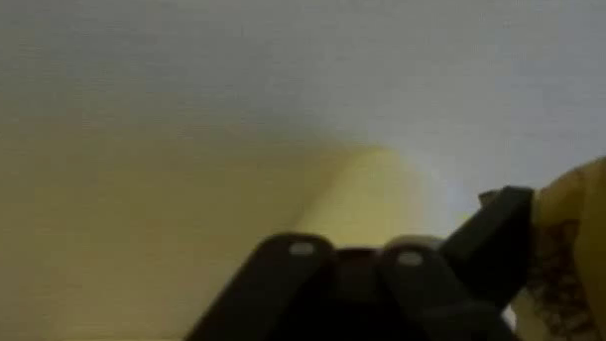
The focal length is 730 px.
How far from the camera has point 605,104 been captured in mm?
304

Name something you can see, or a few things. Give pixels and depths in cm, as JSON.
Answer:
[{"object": "small tan packet", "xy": [588, 294], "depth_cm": 13.2}]

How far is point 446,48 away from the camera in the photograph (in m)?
0.31

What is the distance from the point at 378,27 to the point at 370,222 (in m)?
0.09

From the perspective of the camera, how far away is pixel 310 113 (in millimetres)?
332

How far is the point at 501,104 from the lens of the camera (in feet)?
1.03

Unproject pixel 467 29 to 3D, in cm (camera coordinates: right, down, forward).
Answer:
(7.0, -6.1, 30.2)

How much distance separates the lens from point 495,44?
11.92 inches

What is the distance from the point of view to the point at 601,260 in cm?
13.1

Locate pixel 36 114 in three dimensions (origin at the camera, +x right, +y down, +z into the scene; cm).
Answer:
(-12.3, -2.7, 36.0)

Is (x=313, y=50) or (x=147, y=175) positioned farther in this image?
(x=147, y=175)

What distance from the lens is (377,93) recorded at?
322 mm

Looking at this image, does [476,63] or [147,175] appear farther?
[147,175]

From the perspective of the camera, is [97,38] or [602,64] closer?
[602,64]

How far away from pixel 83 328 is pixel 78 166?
9.2cm

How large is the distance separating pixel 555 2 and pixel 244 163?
15.8 centimetres

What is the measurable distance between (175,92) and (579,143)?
7.28 inches

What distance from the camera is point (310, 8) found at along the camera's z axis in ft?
1.03
